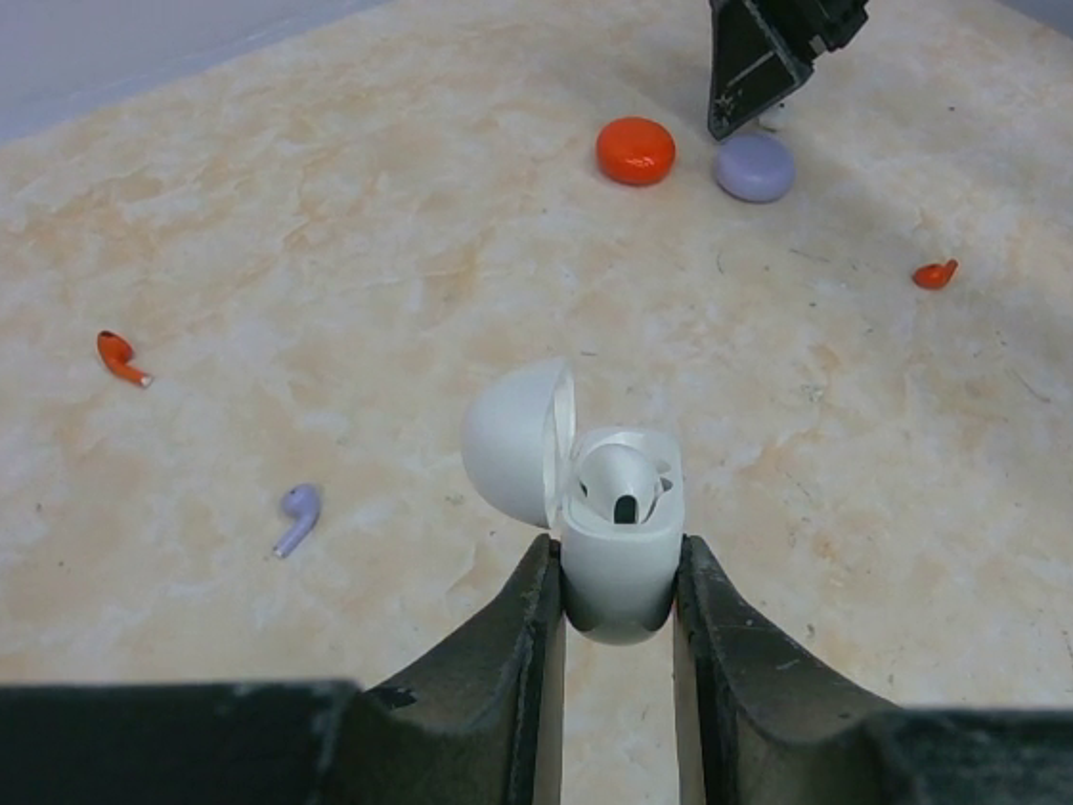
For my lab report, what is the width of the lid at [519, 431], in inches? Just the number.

0.7

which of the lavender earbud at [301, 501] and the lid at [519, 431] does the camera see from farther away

lavender earbud

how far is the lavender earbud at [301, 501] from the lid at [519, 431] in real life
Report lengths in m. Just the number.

0.239

